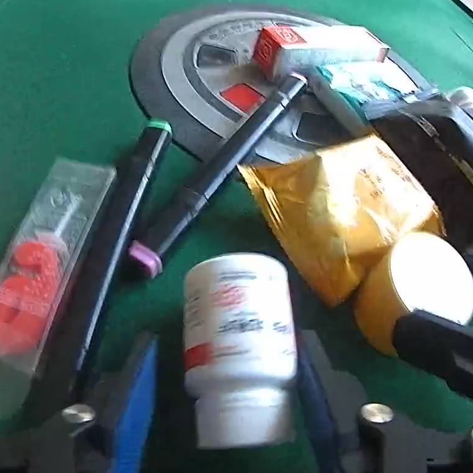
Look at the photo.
Looking at the white pill bottle, how wide is it? Answer unknown if you can't see it.
=> My estimate is 3.3 centimeters.
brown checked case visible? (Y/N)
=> N
